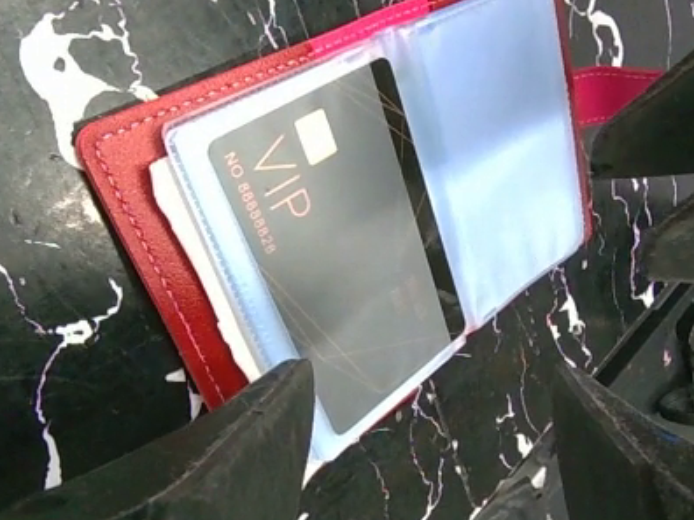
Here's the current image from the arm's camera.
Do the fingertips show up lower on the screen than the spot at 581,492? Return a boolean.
False.
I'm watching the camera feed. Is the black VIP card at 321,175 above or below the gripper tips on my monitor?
The black VIP card at 321,175 appears above the gripper tips in the frame.
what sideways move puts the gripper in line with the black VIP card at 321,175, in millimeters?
The left/right displacement of the black VIP card at 321,175 relative to the tool tip is 26 mm to the left.
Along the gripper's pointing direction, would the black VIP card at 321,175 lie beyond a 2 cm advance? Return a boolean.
True
